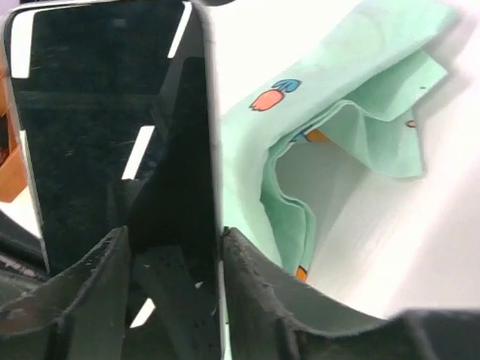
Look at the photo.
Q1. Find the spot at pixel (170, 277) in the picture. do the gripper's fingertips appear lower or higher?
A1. higher

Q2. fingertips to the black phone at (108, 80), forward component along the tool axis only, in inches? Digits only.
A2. 1.2

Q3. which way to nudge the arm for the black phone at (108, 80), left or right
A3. left

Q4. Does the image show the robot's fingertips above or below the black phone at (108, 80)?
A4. below

